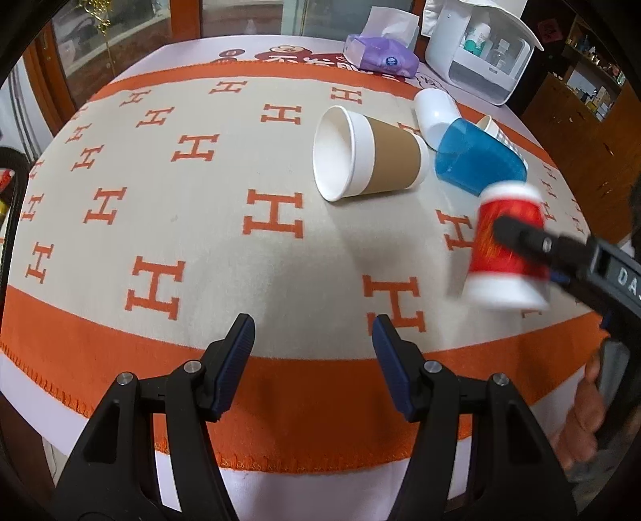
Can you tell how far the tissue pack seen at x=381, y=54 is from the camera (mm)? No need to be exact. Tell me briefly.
Roughly 360mm.
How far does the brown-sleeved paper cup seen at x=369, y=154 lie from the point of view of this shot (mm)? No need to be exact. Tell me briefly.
159mm, roughly.
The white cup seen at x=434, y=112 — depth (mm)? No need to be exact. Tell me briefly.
Close to 248mm.
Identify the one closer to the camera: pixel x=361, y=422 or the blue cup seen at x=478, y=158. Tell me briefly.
Pixel x=361, y=422 is nearer the lens.
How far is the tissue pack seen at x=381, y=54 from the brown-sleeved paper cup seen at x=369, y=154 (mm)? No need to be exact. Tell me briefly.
About 394mm.
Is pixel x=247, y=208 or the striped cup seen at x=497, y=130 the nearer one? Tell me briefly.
That's pixel x=247, y=208.
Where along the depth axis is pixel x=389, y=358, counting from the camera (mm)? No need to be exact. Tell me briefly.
Depth: 91mm.
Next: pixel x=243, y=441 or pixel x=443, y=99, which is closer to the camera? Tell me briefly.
pixel x=243, y=441
